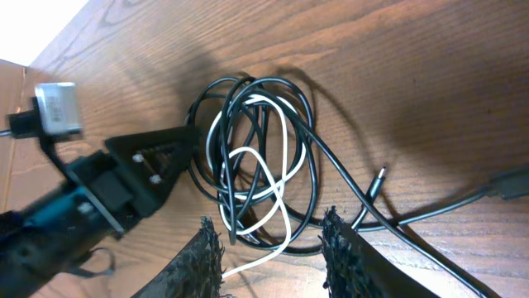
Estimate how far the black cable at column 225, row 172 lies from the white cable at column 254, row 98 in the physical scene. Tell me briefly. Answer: I'd say 78 mm.
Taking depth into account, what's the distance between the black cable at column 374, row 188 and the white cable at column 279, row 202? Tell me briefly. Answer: Roughly 69 mm.
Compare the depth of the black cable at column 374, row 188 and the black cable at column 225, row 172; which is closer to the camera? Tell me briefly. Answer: The black cable at column 374, row 188 is nearer the lens.
